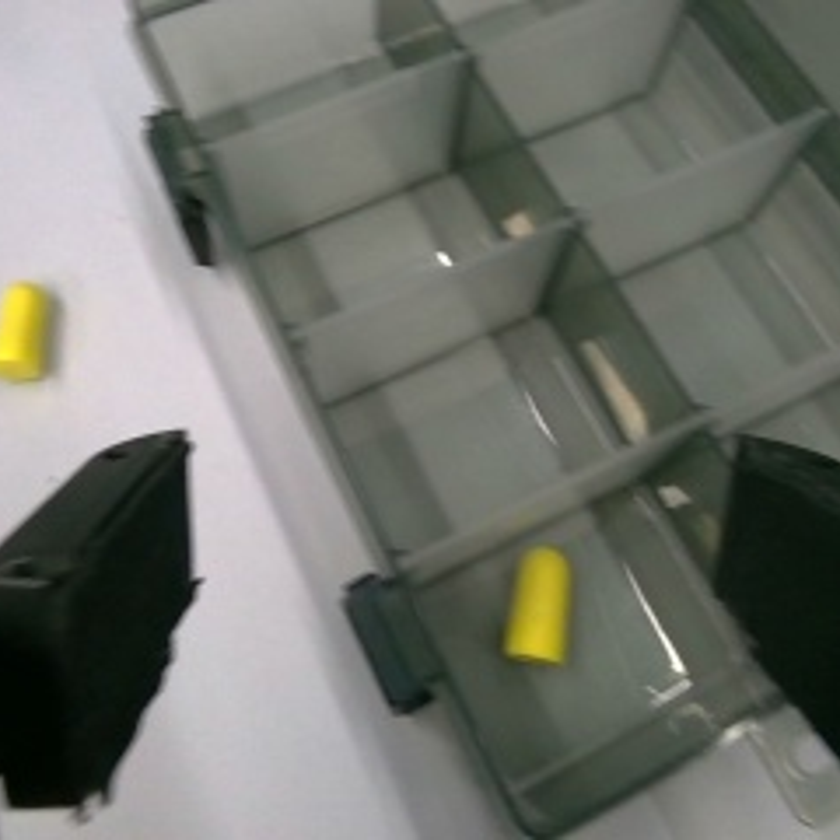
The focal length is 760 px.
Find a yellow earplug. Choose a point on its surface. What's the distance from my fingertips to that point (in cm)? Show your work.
Where the fingertips would meet: at (440, 464), depth ≈ 11.2 cm
Yellow earplug: at (544, 575), depth ≈ 16.1 cm
Ahead = object depth - fingertip depth = 16.1 - 11.2 = 4.9 cm
Right of the fingertips ≈ 2.6 cm
Down from the fingertips ≈ 2.7 cm
Straight-line distance = sqrt(ahead^2 + right^2 + down^2) = sqrt(4.9^2 + 2.6^2 + 2.7^2) = 6.2 cm
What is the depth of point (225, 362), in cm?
19.2
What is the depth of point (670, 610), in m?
0.17
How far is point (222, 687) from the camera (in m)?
0.17
